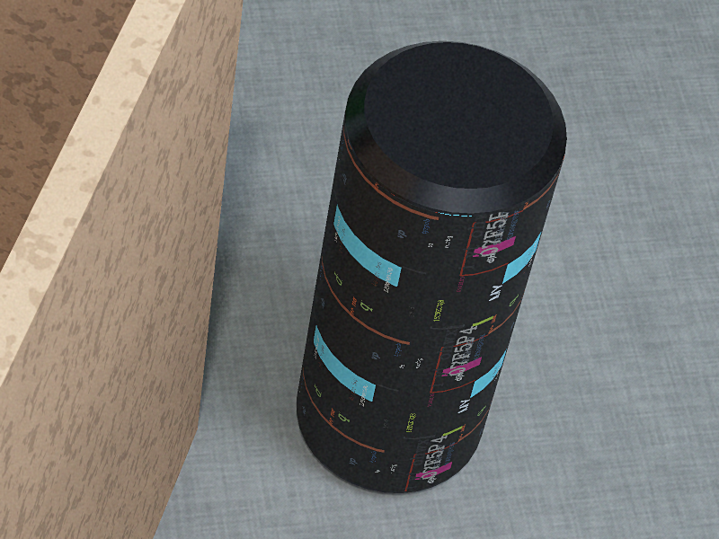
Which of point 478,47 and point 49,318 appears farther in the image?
point 478,47

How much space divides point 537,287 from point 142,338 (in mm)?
205

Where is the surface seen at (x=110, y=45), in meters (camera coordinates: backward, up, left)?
(-0.501, 0.050, 0.055)

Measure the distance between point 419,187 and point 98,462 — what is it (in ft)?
0.321

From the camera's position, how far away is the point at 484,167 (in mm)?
522

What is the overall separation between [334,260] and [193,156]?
81mm

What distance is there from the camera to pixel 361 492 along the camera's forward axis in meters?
0.623

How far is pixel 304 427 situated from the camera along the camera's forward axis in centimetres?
62.3

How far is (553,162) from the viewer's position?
52.9 cm

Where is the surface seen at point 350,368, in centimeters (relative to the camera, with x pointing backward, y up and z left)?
(-58.1, -2.6, 0.2)

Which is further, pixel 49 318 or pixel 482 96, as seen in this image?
pixel 482 96

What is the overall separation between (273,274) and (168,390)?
11.5cm

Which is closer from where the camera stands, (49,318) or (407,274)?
(49,318)

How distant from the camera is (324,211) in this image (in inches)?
26.77

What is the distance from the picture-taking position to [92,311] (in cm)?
42.8

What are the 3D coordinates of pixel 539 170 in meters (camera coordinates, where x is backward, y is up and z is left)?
(-0.525, 0.023, -0.042)

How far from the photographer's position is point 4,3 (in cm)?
50.0

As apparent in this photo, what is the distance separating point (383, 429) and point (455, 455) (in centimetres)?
2.9

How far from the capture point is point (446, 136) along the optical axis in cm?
52.7

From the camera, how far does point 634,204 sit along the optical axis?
695 mm

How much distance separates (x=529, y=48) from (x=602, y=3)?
3.4 centimetres
